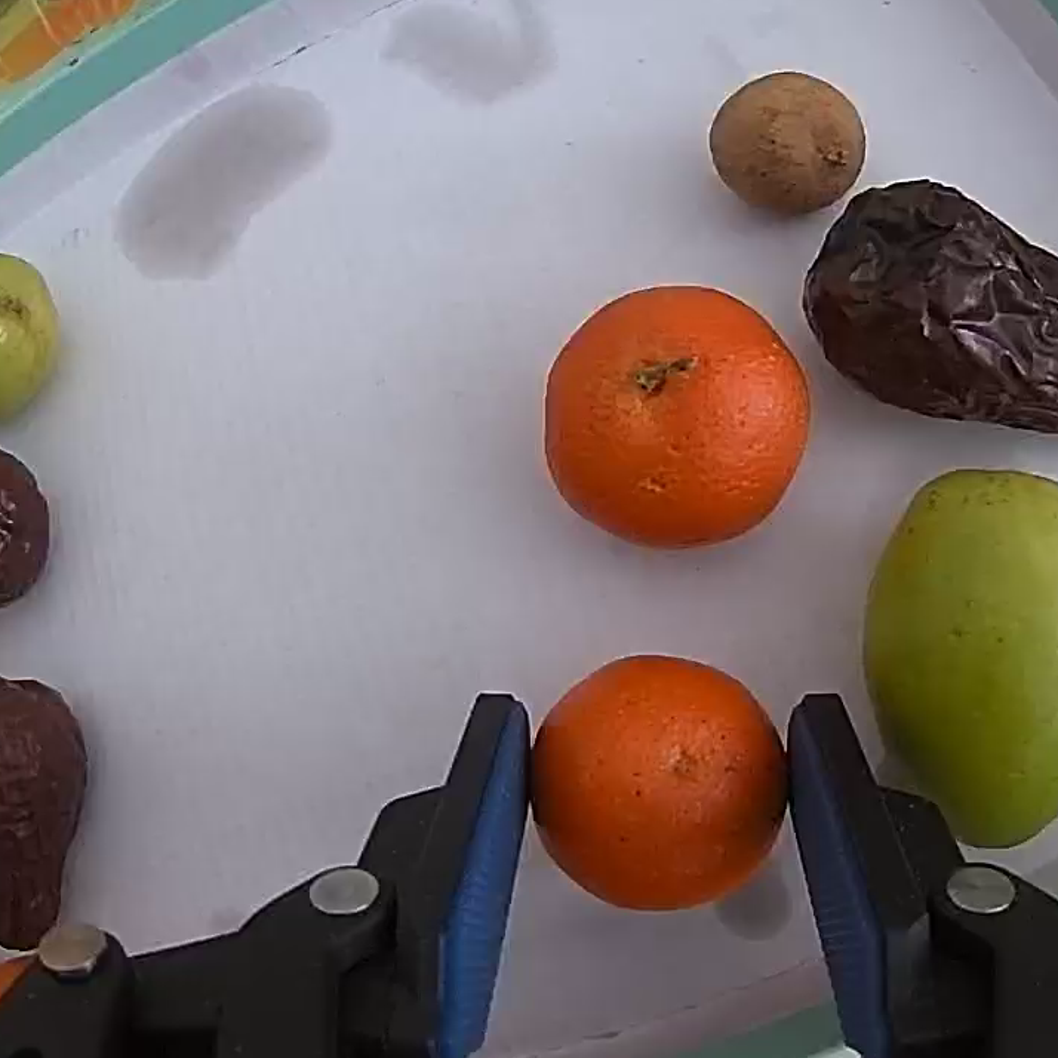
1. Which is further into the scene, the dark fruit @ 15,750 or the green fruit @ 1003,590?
dark fruit
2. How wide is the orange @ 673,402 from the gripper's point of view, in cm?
3.7
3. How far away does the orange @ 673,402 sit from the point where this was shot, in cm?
12.0
